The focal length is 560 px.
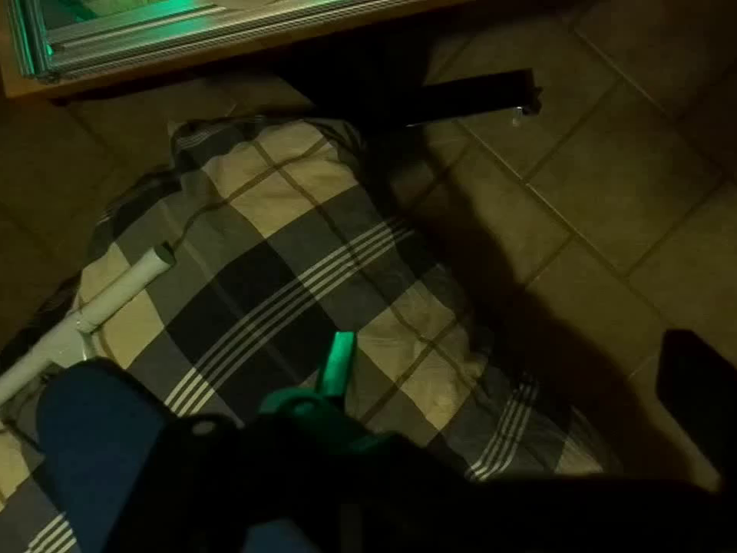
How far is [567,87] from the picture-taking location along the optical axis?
1.22m

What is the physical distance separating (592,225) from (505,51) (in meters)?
0.43

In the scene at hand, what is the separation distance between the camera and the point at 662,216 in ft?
3.95

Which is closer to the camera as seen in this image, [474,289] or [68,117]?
[474,289]

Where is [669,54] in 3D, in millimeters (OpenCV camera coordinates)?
(645, -477, 1173)

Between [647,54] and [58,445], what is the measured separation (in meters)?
1.28

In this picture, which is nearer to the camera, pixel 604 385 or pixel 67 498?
pixel 67 498

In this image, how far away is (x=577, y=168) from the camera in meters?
1.23

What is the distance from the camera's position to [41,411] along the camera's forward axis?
68.1 centimetres

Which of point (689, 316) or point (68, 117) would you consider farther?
point (68, 117)

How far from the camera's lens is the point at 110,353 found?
0.69 m

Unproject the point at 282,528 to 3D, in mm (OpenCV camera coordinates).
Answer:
(-94, 278, 627)

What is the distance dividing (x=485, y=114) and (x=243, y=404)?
904 millimetres

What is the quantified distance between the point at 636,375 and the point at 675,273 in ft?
0.81

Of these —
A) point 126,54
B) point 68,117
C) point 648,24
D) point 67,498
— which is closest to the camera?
point 126,54

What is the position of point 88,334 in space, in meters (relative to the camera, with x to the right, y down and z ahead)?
(-0.333, 0.070, 0.698)

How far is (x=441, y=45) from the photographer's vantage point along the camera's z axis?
49.85 inches

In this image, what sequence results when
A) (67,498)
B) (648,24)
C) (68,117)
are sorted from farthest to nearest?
(68,117) > (648,24) > (67,498)

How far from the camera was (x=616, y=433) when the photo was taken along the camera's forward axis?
49.59 inches

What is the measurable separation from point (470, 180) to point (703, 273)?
551 millimetres

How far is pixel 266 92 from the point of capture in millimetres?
1339

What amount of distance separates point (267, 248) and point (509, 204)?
75.3 centimetres

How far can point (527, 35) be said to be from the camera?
1.23 meters
